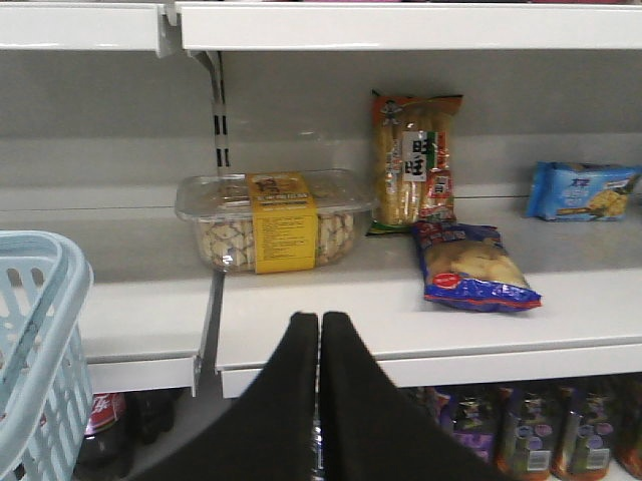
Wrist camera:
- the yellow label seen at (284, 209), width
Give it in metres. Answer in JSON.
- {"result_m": 0.074}
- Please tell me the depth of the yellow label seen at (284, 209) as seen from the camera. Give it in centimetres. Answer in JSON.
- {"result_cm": 56.2}
